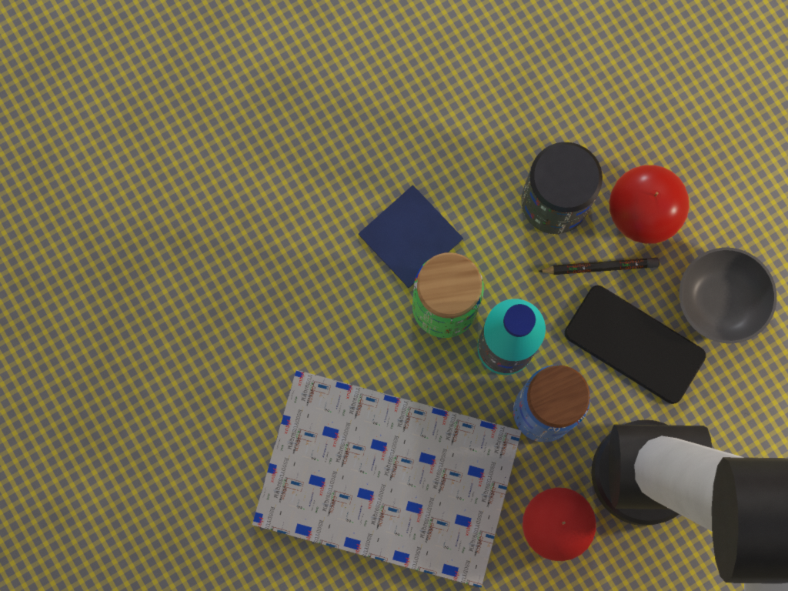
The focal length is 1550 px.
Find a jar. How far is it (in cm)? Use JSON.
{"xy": [447, 295], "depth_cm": 152.8}
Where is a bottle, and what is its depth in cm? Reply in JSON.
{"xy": [511, 336], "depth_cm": 149.1}
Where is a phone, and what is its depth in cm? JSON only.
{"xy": [635, 344], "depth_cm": 164.3}
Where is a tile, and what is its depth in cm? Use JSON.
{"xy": [409, 235], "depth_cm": 166.7}
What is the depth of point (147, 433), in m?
1.631
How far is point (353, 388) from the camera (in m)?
1.625
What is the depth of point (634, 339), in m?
1.644
